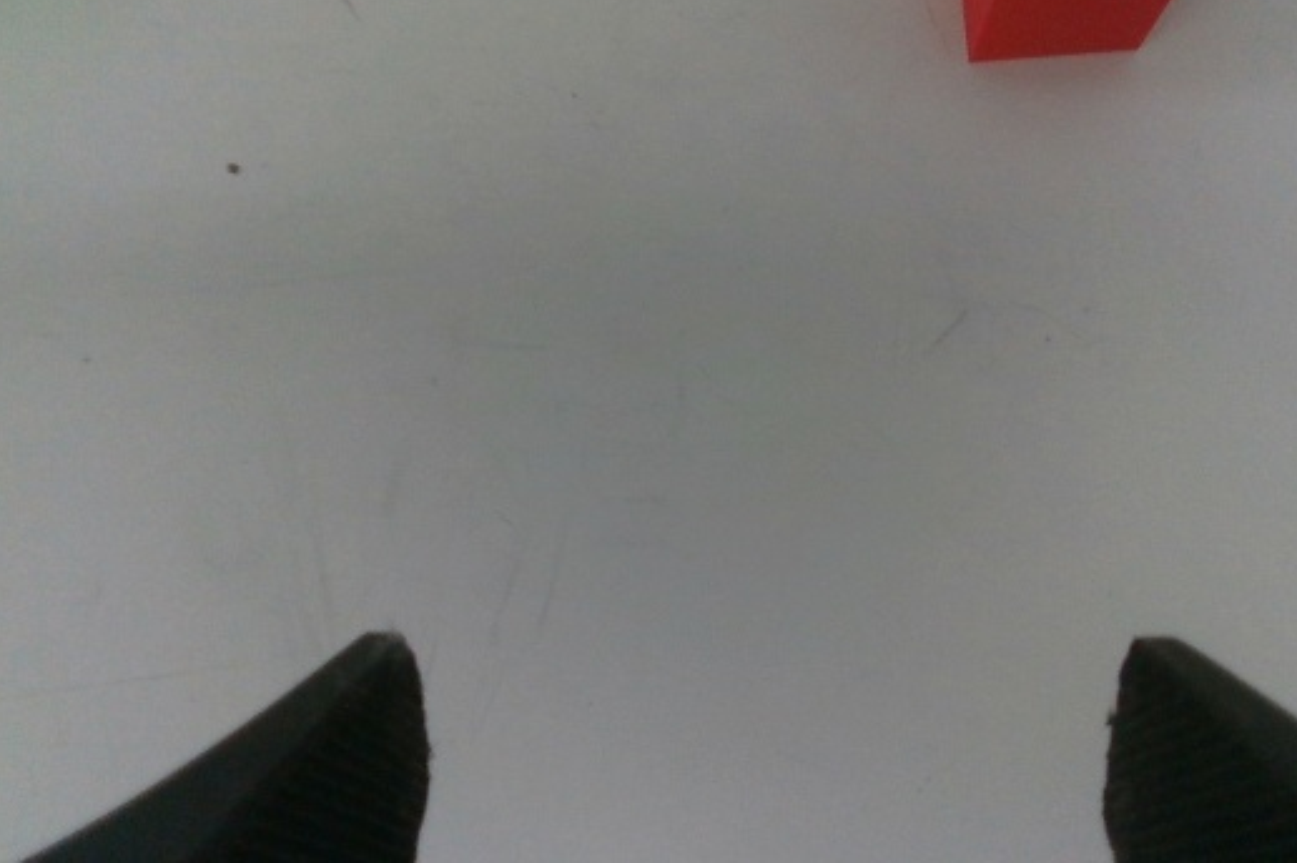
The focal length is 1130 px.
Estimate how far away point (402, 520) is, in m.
0.311
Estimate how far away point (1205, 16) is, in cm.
33.0
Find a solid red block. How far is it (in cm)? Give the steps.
Position in the image: (1047, 6)
Edges: (967, 11), (1162, 11)
Apparent size = 1162 − 967 = 195 px
Physical size ≈ 5.1 cm
Depth = focal length × physical size / apparent size = 1130 × 5.1 / 195 = 29.6 cm
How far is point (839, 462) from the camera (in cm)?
30.9
